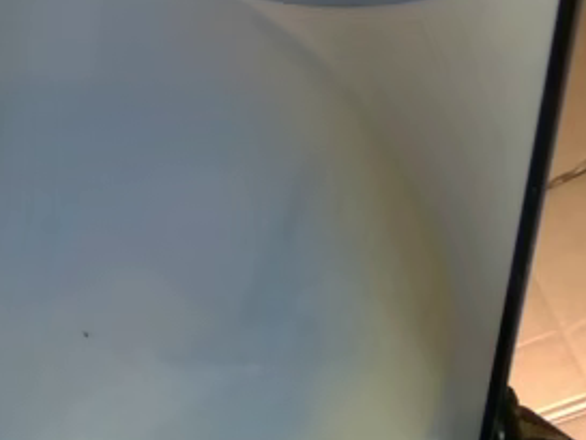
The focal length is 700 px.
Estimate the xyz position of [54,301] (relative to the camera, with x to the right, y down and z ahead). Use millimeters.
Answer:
(-27, 9, 76)

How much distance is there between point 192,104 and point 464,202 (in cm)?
3.0

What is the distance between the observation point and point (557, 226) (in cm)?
95.3

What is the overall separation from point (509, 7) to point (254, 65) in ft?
0.08

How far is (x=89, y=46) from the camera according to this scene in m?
0.07

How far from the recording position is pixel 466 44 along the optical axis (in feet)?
0.22

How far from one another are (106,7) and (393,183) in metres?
0.03

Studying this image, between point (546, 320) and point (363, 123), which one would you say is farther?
point (546, 320)

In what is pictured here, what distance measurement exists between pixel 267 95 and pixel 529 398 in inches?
39.90

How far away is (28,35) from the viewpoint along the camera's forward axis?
6.4 centimetres

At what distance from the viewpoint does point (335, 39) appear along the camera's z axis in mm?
67

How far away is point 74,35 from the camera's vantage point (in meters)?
0.06

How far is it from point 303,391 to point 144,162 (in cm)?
3.3

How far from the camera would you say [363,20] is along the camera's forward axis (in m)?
0.07

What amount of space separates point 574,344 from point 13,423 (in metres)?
0.99

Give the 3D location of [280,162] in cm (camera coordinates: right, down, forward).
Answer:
(-0.2, -0.6, 7.1)

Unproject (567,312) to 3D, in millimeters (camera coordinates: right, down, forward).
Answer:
(359, 121, 972)

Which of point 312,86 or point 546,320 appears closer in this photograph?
point 312,86

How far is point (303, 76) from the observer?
2.68 inches

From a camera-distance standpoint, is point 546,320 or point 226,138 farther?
point 546,320

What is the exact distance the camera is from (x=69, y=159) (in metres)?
0.07
